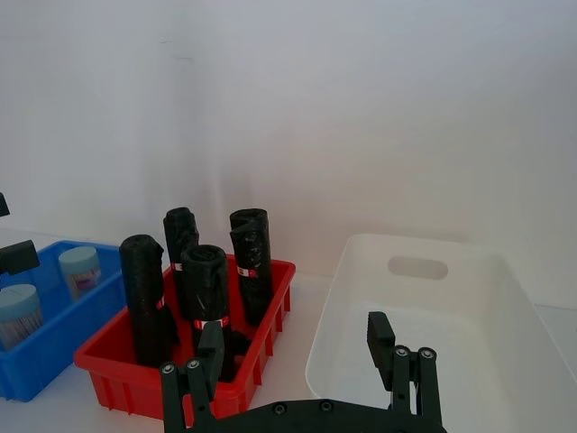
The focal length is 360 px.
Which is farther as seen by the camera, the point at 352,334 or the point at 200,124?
the point at 200,124

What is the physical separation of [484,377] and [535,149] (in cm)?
29.3

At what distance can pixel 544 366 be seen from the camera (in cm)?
30.4

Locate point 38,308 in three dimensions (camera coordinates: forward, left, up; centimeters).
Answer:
(43.5, 30.8, -11.4)

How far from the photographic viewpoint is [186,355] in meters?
0.441

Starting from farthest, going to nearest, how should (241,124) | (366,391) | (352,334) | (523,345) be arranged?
1. (241,124)
2. (352,334)
3. (366,391)
4. (523,345)

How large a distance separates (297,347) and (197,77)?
42.4cm

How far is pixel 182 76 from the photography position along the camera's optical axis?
55.5 centimetres

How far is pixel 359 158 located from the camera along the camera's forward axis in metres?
0.527

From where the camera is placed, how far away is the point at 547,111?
43.8 centimetres

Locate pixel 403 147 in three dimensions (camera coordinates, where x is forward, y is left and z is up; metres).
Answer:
(0.503, -0.165, 0.099)

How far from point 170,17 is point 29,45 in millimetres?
281

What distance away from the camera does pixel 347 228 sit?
0.575 m

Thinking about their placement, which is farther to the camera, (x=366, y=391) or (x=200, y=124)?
(x=200, y=124)

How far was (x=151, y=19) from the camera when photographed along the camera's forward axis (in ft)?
1.753

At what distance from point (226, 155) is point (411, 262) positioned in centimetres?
33.2

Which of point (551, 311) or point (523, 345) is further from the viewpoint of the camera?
point (551, 311)

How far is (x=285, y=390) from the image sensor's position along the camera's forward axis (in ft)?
1.299

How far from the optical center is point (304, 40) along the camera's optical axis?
19.17 inches

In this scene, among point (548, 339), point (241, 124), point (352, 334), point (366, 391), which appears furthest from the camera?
point (241, 124)

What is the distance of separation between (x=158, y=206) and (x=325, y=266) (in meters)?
0.329

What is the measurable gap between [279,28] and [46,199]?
59.3 centimetres

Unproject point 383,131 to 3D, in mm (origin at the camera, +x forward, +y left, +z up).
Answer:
(502, -137, 121)
